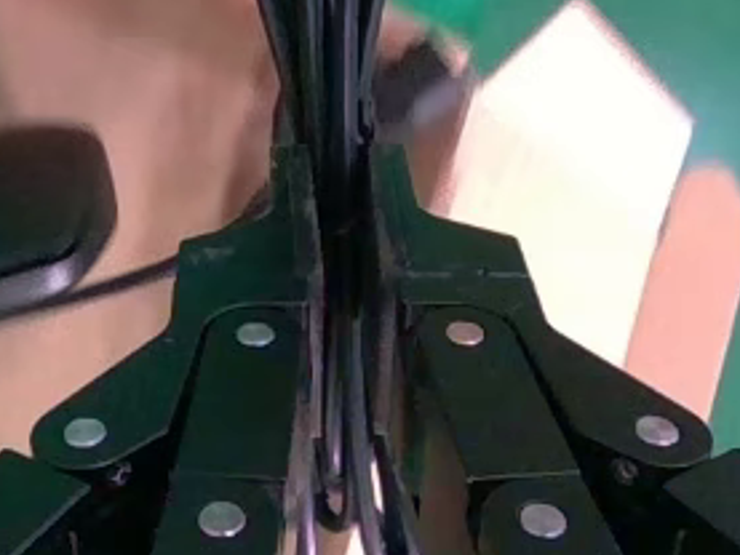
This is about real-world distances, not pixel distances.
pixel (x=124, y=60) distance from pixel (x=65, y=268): 9.7 cm
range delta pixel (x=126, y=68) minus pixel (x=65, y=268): 7.0 cm
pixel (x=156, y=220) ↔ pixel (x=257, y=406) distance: 28.3 cm
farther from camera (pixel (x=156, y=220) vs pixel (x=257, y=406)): pixel (x=156, y=220)
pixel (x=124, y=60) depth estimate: 36.8 cm
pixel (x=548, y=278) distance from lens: 46.4 cm
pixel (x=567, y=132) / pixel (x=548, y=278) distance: 5.8 cm
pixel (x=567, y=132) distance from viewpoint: 44.9 cm
